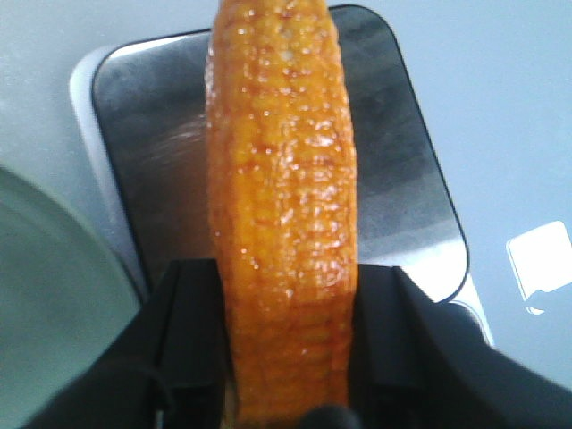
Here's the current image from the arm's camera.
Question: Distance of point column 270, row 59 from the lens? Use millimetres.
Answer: around 94 mm

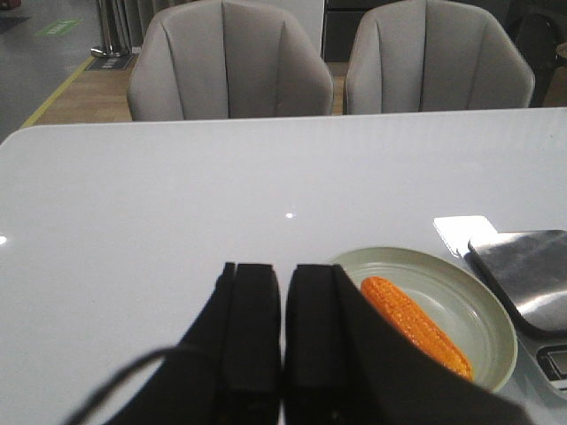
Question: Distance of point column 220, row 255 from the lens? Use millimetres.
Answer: around 527 mm

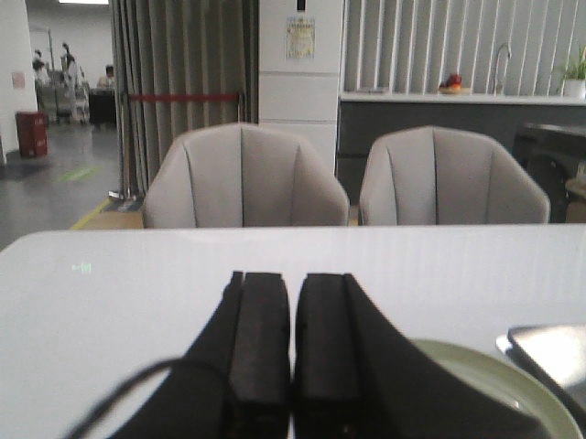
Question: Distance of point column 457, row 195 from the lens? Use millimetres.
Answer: around 1203 mm

